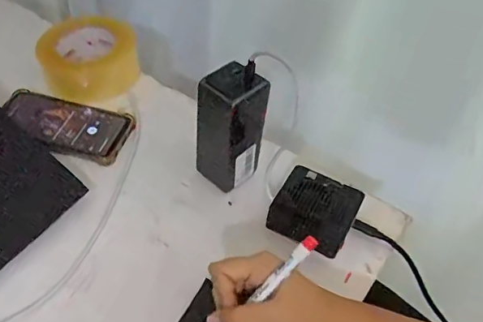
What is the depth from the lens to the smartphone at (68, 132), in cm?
55.6
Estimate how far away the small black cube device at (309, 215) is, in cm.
47.2
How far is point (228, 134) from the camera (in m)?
0.440
